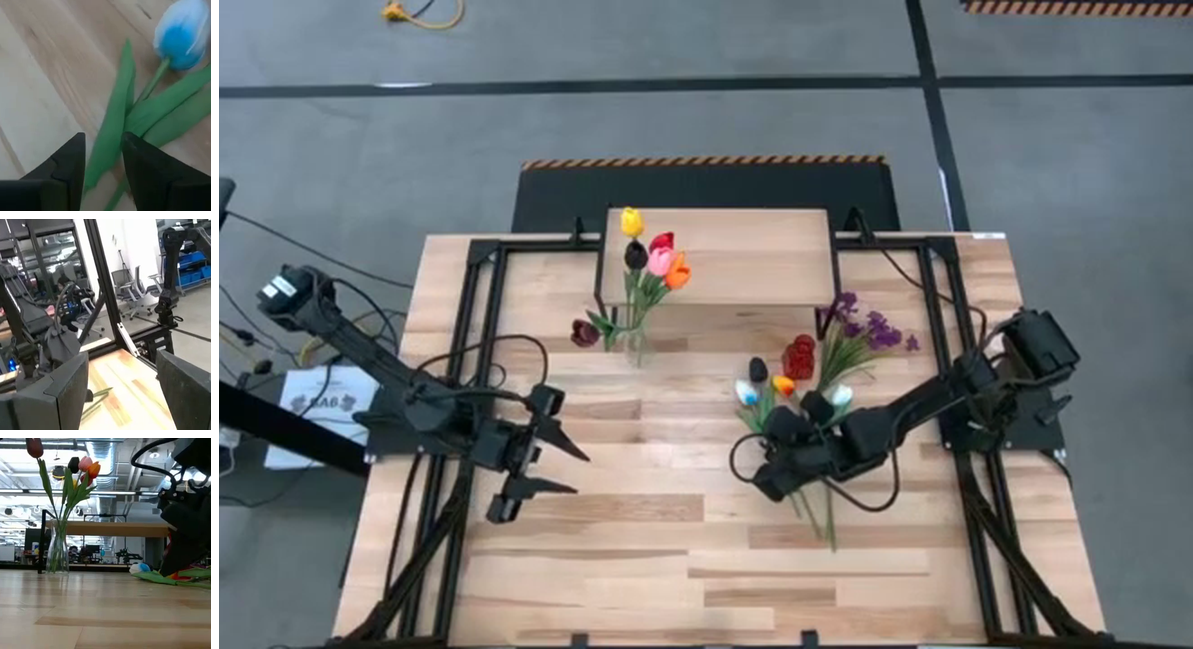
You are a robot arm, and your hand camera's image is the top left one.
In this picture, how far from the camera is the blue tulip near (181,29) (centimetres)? 12 centimetres.
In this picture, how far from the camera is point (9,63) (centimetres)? 14 centimetres.
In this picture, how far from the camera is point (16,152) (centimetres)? 12 centimetres.
